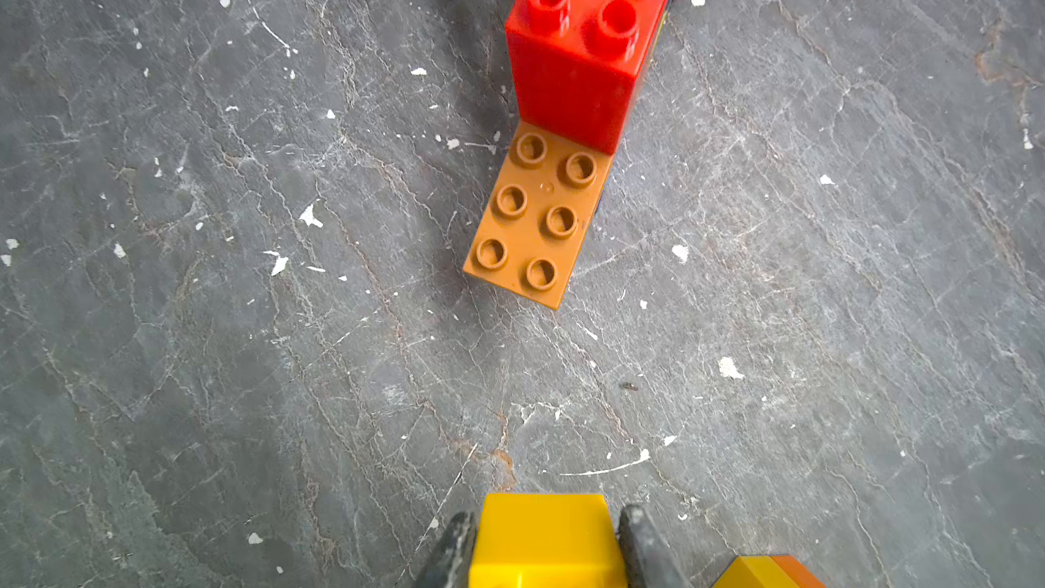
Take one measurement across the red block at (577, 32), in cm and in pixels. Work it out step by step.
True span ≈ 3.2 cm
Opposite edges: (512, 10), (648, 56)
Span in pixels = sqrt((648 - 512)^2 + (56 - 10)^2) = 144 px
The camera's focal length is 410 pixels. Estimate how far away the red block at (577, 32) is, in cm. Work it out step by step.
Depth = focal length * true span / span in pixels = 410 * 3.2 / 144 = 9.1 cm
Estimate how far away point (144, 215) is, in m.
0.19
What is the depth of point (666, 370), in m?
0.18
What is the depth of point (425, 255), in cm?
18.3
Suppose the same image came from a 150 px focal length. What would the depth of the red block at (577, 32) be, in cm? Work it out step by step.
Depth = focal length * true span / span in pixels = 150 * 3.2 / 144 = 3.3 cm
